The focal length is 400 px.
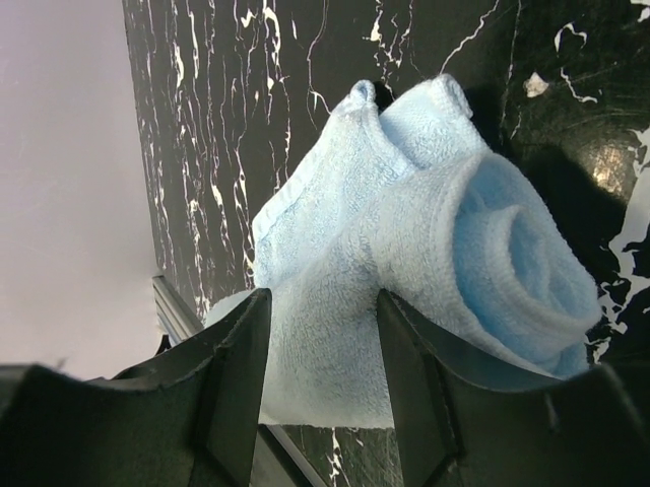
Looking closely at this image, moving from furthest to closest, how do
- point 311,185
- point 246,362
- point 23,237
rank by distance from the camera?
point 23,237 → point 311,185 → point 246,362

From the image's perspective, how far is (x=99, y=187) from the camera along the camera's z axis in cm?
61.4

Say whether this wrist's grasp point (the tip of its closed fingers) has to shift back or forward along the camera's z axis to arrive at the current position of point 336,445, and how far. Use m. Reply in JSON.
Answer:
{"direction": "forward", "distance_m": 0.108}

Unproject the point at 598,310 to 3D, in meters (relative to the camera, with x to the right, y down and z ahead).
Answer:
(0.074, 0.017, 0.108)

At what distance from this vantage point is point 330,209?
0.184 metres

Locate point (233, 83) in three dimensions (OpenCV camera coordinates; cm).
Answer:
(-7.0, -12.0, 28.9)

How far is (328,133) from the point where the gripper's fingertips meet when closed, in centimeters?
7.8

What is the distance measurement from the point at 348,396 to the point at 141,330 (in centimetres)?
66.9

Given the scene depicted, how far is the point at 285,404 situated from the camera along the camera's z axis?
17.1cm

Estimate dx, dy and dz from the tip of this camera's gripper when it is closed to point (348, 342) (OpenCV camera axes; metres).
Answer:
(0.009, 0.016, 0.000)

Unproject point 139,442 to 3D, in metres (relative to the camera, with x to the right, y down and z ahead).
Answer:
(-0.026, 0.027, 0.054)

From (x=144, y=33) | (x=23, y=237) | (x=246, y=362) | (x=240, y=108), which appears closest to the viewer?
(x=246, y=362)

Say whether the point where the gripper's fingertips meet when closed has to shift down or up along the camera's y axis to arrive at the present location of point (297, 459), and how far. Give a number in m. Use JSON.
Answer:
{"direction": "down", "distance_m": 0.149}

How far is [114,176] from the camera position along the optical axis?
0.622 meters

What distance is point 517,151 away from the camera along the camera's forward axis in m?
0.125

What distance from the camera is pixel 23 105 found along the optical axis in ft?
1.761

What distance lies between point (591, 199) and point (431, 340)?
2.45 inches

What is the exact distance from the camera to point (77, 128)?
1.897ft

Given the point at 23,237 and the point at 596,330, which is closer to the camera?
the point at 596,330

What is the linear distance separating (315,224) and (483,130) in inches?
3.59

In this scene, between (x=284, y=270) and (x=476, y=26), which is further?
(x=284, y=270)

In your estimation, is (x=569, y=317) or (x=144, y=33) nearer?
(x=569, y=317)

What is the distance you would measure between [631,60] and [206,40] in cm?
30.2

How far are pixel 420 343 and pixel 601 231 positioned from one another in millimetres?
62

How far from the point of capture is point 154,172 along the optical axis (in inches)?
21.73

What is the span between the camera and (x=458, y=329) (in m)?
0.114

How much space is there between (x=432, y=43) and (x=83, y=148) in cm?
60.7
